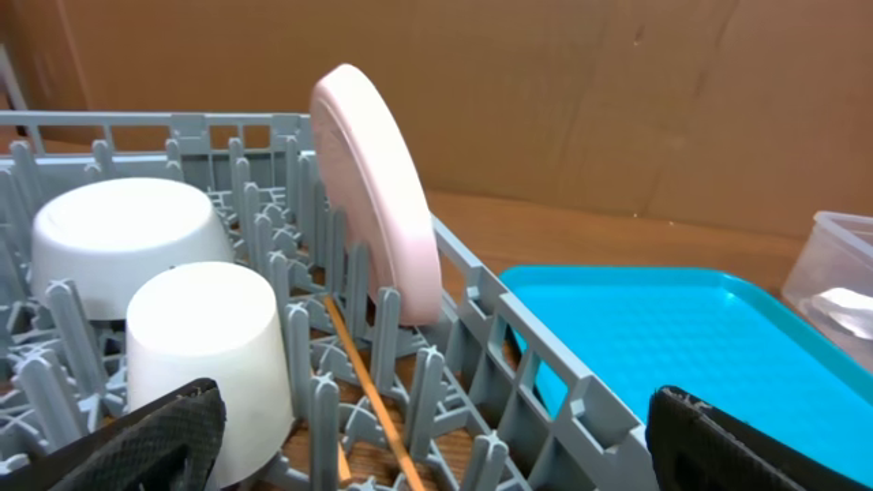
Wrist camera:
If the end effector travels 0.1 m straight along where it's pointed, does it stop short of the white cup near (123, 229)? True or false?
true
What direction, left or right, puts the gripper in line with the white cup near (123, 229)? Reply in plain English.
For alignment with the white cup near (123, 229), the direction of travel is left.
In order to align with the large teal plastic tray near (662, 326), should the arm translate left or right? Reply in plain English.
The large teal plastic tray near (662, 326) is positioned to the gripper's right.
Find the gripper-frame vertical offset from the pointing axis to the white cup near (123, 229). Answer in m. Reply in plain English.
The gripper's vertical error to the white cup near (123, 229), expressed in its own frame, is 0.030 m down.
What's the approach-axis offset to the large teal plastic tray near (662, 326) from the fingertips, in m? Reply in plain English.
The approach-axis offset between the TCP and the large teal plastic tray near (662, 326) is 0.261 m.
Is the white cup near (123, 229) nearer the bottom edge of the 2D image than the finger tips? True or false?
False.
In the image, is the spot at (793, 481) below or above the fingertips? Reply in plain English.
The spot at (793, 481) appears below the fingertips in the image.
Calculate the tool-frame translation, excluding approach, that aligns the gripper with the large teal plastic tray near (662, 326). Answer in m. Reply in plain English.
To line the gripper up with the large teal plastic tray near (662, 326) in its own frame, it should move 0.206 m right and 0.172 m down.
